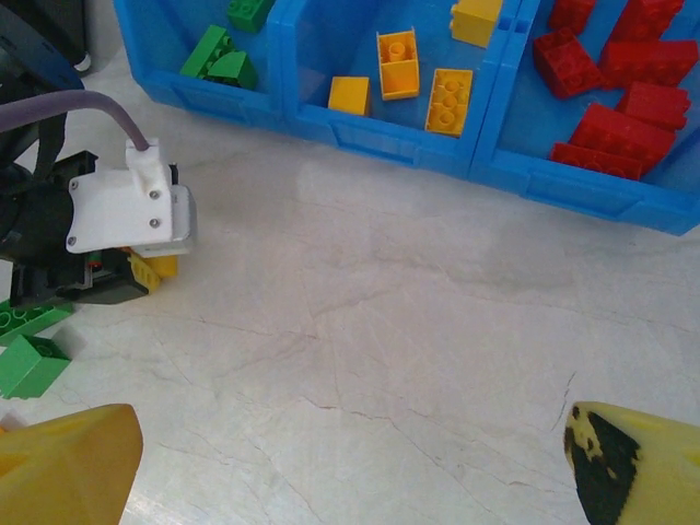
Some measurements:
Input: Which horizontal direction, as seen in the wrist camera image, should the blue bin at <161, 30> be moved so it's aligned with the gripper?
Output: right
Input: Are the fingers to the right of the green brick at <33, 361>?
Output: Yep.
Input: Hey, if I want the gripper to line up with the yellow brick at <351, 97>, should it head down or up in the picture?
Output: up
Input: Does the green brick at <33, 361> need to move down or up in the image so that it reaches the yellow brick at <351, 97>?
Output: up
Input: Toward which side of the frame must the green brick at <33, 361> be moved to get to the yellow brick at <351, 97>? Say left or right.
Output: right
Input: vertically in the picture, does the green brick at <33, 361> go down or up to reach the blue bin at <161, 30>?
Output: up
